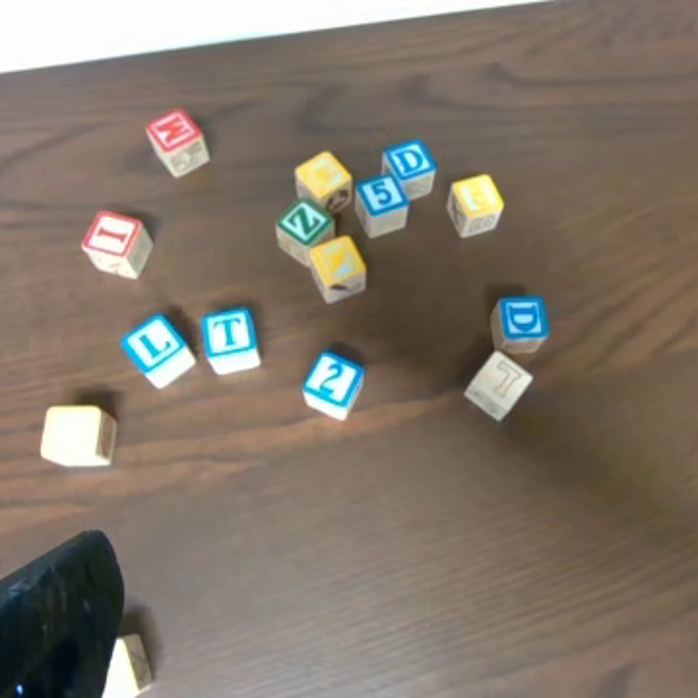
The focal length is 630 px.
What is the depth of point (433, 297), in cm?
45.8
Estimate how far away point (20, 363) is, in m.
0.406
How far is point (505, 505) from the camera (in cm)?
41.0
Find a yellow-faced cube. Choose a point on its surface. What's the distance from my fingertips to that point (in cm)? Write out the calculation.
Where the fingertips would meet: pixel (422, 576), depth ≈ 9.5 cm
Yellow-faced cube: pixel (475, 202), depth ≈ 45.5 cm
Forward = object depth - fingertip depth = 45.5 - 9.5 = 36.0 cm
Right of the fingertips ≈ 3.8 cm
Down from the fingertips ≈ -13.8 cm
Distance = √(forward² + right² + down²) = √(36.0² + 3.8² + (-13.8)²) = 38.7 cm
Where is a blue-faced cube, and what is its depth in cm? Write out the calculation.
Location: (156, 348)
Edges: (140, 327), (177, 376)
Apparent size = √((177 - 140)² + (376 - 327)²) = 61 px
Actual size ≈ 3.9 cm
Depth = focal length · actual size / apparent size = 630 · 3.9 / 61 = 40.3 cm
